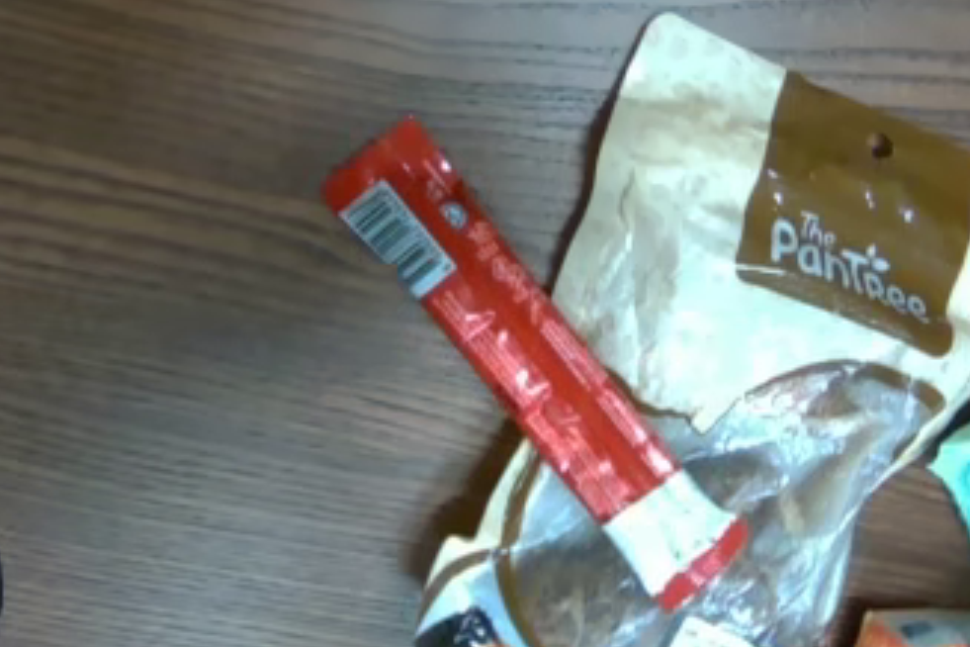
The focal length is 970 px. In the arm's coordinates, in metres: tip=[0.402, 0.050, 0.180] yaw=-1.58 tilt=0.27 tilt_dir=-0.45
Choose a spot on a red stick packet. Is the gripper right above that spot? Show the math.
Red stick packet: at (396, 194)
Going straight down, the gripper lands at: (420, 220)
Error right in the picture: about -0.007 m
Error up in the picture: about 0.008 m
Picture right, in the arm's axes = (cos(yaw), sin(yaw)) = (cos(-1.58), sin(-1.58)) = (-0.009, -1.000)
Picture up, in the arm's axes = (-sin(yaw), cos(yaw)) = (1.000, -0.009)
Move = error right * picture right + error up * picture up = -0.007 * (-0.009, -1.000) + 0.008 * (1.000, -0.009) = (0.008, 0.007) m
Goal = tip + move = (0.402, 0.050) + (0.008, 0.007) = (0.410, 0.057) m
Distance to move = sqrt(0.008^2 + 0.007^2) = 0.011 m
Lined up (within 0.02 m)? 0.011 < 0.02, so yes
